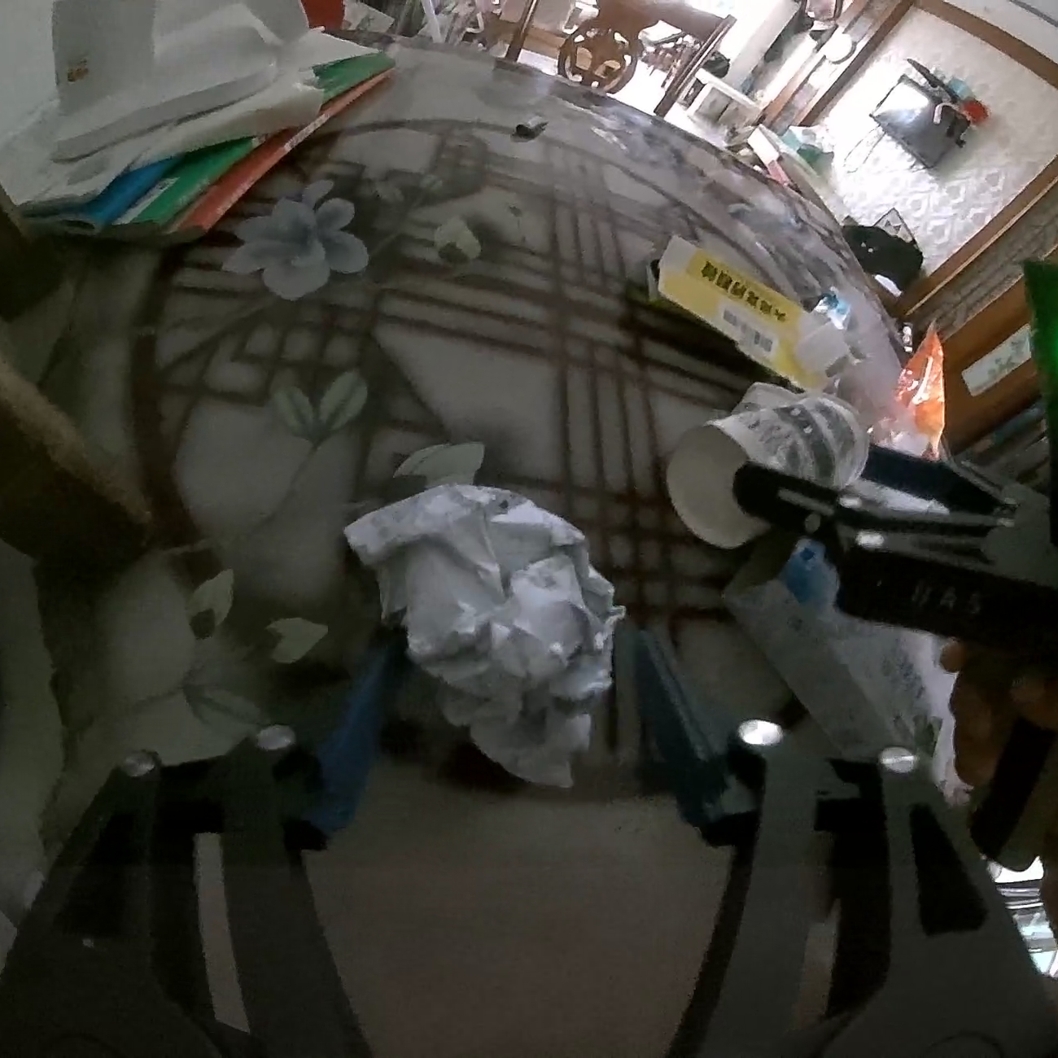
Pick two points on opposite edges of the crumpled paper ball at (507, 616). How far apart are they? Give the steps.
Actual size ≈ 8.1 cm
Edges: (429, 487), (587, 747)
Size in the image = √((587 − 429)² + (747 − 487)²) = 304 px
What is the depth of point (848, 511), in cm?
11.9
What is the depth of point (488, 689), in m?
0.111
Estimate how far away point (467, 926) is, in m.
0.116
